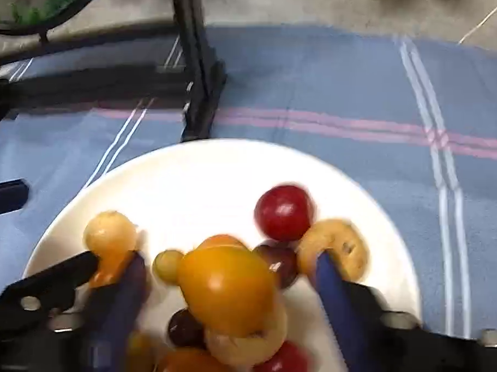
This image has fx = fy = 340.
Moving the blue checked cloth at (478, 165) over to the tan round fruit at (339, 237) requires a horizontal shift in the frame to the left.
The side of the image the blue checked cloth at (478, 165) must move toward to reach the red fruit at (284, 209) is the left.
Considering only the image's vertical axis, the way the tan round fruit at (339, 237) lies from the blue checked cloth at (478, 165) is down.
